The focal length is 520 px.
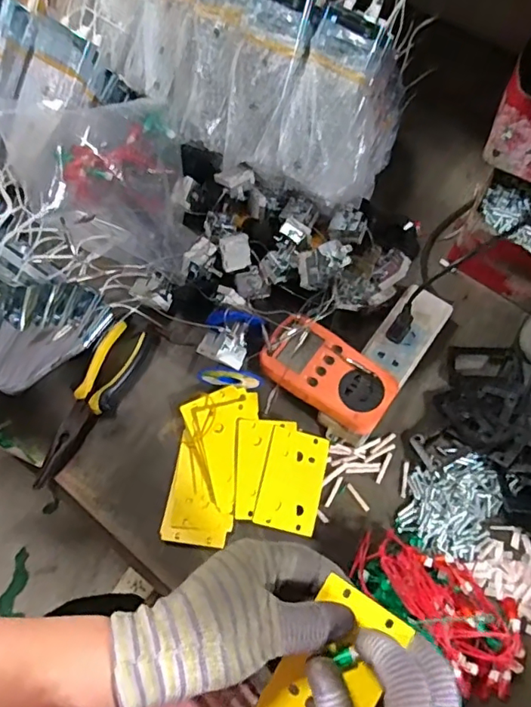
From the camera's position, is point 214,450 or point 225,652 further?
point 214,450

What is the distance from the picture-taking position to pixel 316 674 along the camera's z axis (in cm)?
29.7

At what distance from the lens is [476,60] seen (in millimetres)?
617

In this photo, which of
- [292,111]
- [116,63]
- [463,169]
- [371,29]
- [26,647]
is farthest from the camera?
[463,169]

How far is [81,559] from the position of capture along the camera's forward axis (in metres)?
1.200

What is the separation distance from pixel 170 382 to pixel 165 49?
1.171ft

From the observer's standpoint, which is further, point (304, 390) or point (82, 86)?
point (82, 86)

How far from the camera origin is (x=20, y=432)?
53.1 cm

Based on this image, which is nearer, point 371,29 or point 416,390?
point 371,29

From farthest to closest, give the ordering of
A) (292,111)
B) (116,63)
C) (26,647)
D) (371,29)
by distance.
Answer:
(116,63), (292,111), (371,29), (26,647)

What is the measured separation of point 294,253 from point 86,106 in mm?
274

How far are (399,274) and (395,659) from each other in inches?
14.16

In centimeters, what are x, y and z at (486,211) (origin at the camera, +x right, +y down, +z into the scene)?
(24.8, -15.9, 58.3)

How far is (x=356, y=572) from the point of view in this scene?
1.548 feet

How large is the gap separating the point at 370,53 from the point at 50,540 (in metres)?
1.186

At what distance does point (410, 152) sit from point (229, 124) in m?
0.242

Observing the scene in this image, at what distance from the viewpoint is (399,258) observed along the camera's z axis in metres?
0.540

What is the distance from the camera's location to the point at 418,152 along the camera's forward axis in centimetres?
64.6

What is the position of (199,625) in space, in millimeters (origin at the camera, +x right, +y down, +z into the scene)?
(-36, 150, 287)

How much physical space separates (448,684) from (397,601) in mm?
145

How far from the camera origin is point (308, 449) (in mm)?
522

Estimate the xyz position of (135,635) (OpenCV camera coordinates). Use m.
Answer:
(-0.071, 0.154, 0.284)

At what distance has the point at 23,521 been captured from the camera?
4.003ft
